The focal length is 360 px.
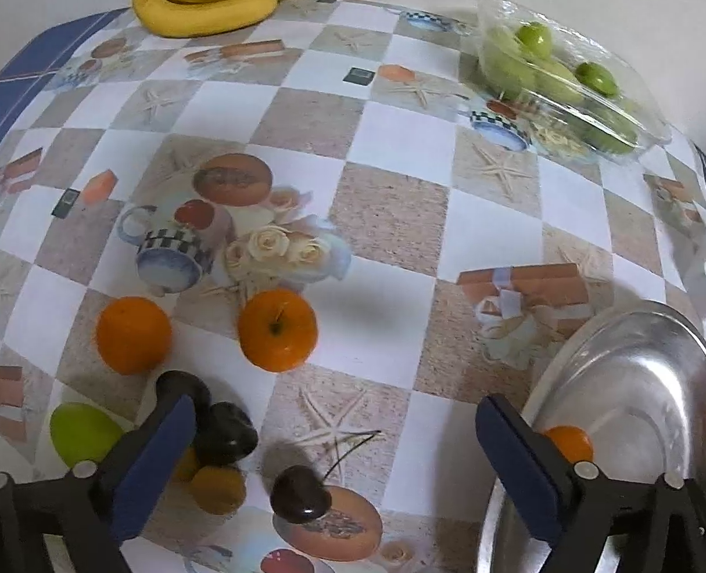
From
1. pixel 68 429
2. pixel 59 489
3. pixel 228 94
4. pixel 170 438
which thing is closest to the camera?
pixel 59 489

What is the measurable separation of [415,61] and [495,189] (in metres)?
0.15

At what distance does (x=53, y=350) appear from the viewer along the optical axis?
0.16 m

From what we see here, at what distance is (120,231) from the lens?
19.0cm

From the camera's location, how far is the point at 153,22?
0.25m

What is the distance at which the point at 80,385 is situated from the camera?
0.15 meters

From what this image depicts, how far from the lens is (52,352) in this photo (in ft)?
0.52

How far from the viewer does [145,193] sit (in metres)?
0.20

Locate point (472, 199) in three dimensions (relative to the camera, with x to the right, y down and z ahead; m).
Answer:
(0.075, -0.054, 0.210)

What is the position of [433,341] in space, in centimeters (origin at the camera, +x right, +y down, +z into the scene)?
(4.1, 2.8, 18.0)

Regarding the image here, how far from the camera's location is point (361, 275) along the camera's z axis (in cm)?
18.9

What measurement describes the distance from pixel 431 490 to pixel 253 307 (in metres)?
0.12

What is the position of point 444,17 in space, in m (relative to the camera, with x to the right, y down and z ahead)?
(0.107, -0.298, 0.305)

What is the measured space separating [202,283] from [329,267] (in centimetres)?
7.0

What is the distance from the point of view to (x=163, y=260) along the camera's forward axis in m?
0.18

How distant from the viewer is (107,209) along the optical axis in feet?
0.64

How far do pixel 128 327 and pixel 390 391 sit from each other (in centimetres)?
13.0

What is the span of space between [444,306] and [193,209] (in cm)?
15.7

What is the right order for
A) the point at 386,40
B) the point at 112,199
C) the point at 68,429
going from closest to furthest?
the point at 68,429
the point at 112,199
the point at 386,40

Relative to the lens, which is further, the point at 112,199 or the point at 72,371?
the point at 112,199

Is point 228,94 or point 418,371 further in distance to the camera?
point 228,94

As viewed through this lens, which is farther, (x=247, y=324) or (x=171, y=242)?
(x=171, y=242)

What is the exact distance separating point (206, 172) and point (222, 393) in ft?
0.45
